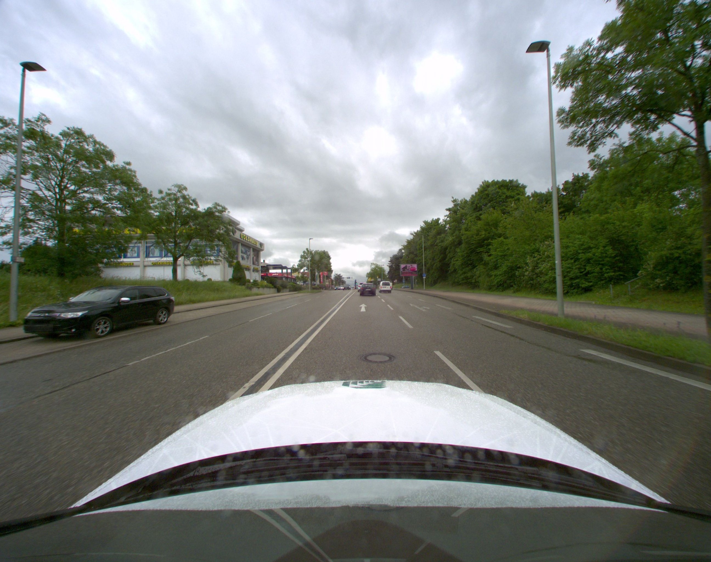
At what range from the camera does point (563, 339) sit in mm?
6867

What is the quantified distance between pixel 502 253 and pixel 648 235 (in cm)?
1451

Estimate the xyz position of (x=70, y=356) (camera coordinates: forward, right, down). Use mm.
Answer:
(6600, -7202, 1873)

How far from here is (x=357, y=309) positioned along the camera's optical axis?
48.3 feet

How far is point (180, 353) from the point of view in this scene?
633cm

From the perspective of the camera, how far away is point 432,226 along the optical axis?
5784cm

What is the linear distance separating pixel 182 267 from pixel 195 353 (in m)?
42.8

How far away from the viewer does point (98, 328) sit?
866 cm

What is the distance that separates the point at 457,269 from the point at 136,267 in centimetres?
4951

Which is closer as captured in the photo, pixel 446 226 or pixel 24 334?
pixel 24 334

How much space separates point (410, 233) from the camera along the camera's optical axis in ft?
239

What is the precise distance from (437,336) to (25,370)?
9287mm

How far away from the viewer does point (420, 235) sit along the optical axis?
59488mm

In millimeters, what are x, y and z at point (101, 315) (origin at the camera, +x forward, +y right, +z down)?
(8787, -8553, 1179)

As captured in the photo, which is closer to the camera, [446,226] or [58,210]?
[58,210]

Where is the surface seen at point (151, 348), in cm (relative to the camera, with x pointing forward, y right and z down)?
(701, -550, 178)

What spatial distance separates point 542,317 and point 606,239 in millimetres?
11851

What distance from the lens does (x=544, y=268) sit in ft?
64.9

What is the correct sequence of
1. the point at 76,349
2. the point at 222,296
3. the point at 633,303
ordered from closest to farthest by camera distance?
1. the point at 76,349
2. the point at 633,303
3. the point at 222,296

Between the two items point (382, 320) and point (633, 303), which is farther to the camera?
point (633, 303)

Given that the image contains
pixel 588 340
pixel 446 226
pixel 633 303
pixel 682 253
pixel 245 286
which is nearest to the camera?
pixel 588 340

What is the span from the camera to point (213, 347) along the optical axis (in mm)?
6713

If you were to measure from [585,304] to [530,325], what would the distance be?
21.5ft
